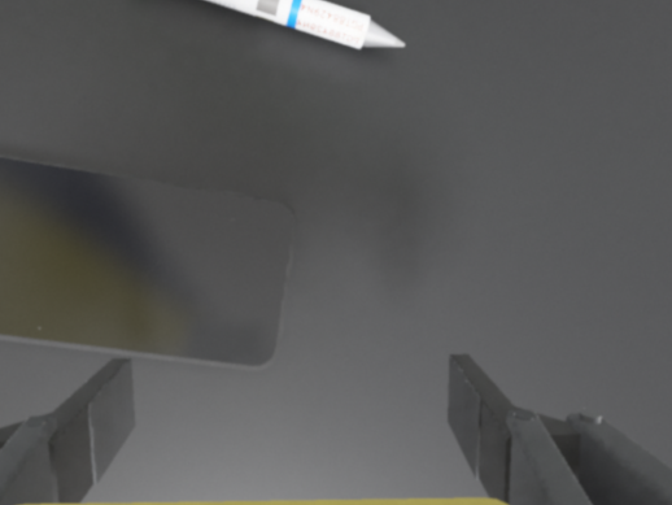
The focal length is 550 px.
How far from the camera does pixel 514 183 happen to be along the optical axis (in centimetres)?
25.9

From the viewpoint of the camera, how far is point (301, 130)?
243mm

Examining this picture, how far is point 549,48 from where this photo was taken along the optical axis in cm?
27.5

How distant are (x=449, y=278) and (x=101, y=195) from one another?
150 mm

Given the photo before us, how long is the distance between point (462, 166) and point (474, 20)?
0.077 meters

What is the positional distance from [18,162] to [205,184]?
0.072m

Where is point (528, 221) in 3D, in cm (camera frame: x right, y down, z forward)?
(8.9, -1.5, 25.7)

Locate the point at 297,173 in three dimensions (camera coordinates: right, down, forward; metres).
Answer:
(-0.017, -0.035, 0.239)

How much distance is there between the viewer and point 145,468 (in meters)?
0.209

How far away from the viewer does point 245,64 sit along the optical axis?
243 mm

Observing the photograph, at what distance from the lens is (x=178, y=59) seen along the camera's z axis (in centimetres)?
23.7

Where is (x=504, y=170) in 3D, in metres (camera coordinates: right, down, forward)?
(0.079, -0.038, 0.259)

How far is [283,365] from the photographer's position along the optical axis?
0.225 metres

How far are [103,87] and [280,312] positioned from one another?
12.2 centimetres

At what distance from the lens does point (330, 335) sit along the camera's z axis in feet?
0.757

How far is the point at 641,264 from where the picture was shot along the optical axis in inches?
10.41

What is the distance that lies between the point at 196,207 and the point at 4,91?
0.094m
